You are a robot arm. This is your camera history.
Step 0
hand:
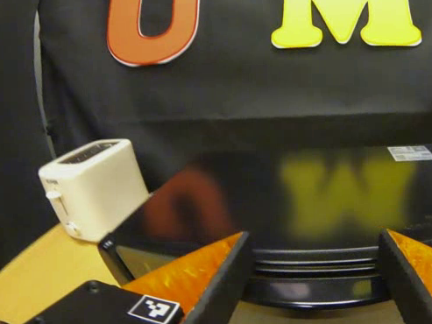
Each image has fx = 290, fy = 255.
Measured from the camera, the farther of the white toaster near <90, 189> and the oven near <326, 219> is the white toaster.
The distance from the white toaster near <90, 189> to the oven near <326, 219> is 0.389 meters.
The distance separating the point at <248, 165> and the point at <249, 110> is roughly 0.304 meters.
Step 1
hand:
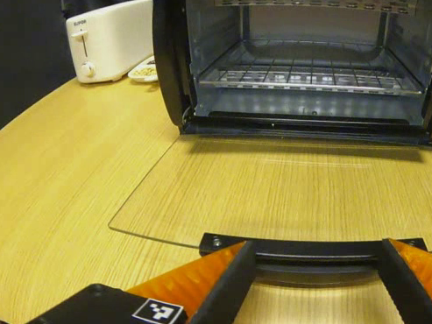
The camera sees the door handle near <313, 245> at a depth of 0.160 meters.
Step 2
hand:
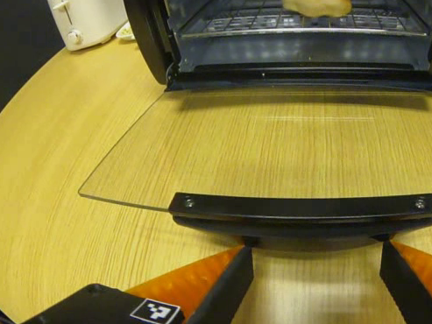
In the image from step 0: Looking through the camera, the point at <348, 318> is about 0.139 meters away.
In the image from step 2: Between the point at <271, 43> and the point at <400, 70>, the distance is 0.127 meters.
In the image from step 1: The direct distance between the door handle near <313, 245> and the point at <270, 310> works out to 0.056 meters.
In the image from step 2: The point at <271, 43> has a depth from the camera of 0.245 meters.
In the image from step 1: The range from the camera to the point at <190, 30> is 0.239 meters.
